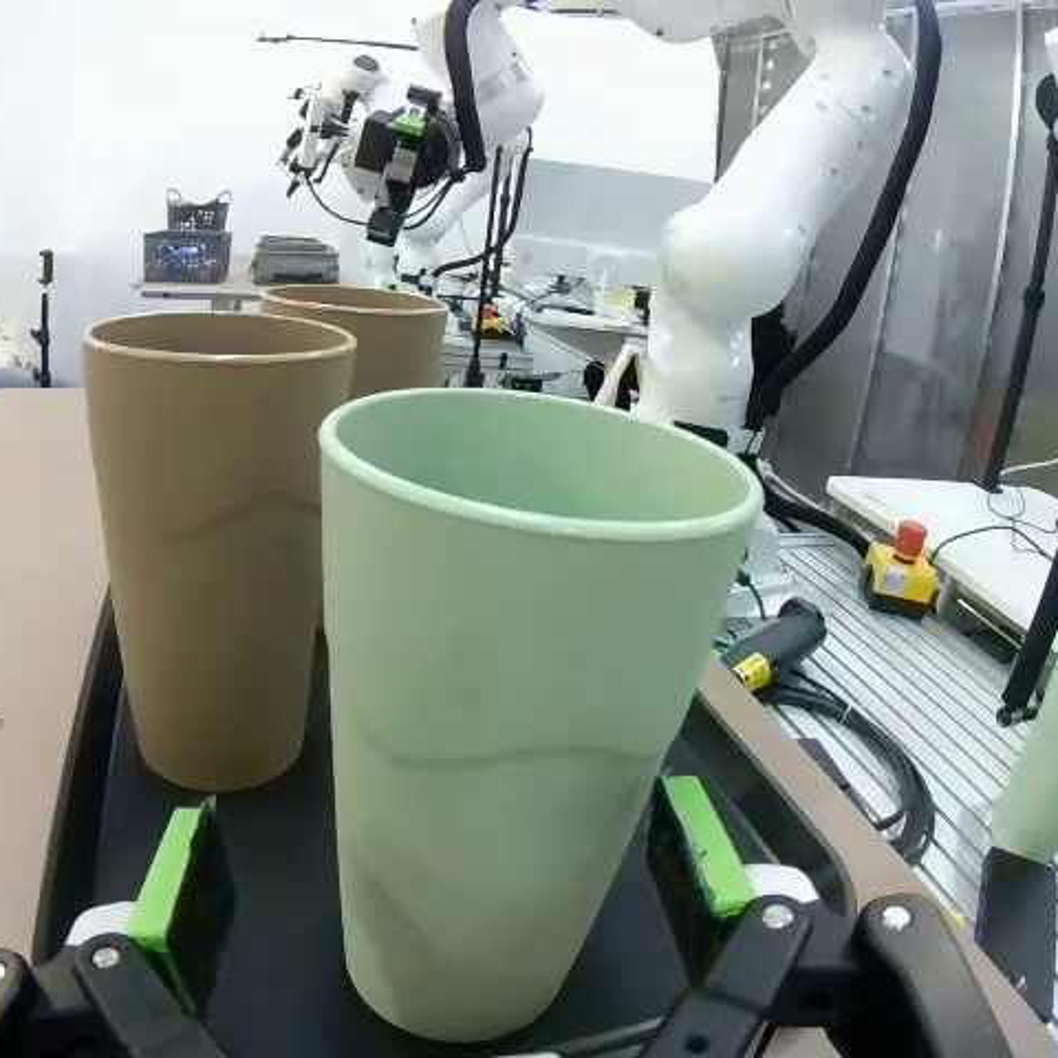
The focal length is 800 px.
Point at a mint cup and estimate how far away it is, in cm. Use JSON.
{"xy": [521, 728], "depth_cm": 13.5}
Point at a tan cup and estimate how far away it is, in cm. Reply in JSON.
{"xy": [219, 565], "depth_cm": 23.0}
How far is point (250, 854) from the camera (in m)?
0.250
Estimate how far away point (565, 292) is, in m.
2.393
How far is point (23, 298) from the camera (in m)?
2.857
